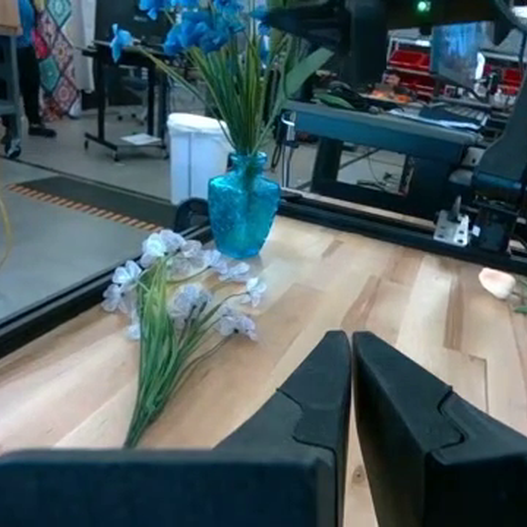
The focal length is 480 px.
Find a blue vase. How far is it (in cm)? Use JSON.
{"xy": [243, 195], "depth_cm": 56.0}
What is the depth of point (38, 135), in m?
4.758
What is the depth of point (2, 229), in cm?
262.0
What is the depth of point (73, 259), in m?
2.421
